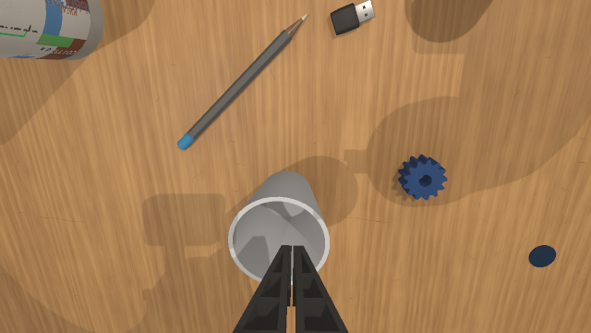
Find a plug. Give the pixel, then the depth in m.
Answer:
(351, 17), 0.211 m

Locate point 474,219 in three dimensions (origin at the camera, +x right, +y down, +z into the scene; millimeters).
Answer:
(164, 49, 267)

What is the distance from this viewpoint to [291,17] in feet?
0.723

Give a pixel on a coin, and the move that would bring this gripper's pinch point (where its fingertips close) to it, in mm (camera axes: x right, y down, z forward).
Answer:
(542, 256), offset (234, 42, 130)

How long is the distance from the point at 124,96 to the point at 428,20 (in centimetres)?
24.9

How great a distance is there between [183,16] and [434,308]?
355 mm

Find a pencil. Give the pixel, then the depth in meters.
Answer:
(240,84), 0.228 meters

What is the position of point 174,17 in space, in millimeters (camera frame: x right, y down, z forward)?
(-93, -114, 223)

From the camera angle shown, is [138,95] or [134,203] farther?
[134,203]

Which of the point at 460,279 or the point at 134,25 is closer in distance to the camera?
the point at 134,25

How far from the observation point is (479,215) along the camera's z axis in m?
0.265

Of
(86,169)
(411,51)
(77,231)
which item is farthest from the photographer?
(77,231)

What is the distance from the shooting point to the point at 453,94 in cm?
23.4

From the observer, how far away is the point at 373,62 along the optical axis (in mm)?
228

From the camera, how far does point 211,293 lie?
0.993 feet

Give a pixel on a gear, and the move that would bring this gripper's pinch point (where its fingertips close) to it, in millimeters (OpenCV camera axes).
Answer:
(426, 181), offset (112, -30, 104)

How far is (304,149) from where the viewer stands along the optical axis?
252mm

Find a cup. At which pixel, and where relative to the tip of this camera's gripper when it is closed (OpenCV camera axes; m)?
(278, 225), offset (-0.013, 0.008, 0.112)

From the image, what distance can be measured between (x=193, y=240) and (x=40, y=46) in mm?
188

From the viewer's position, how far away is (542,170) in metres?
0.250

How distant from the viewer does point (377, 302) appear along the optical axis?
0.299m

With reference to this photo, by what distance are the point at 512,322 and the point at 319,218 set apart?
0.890ft
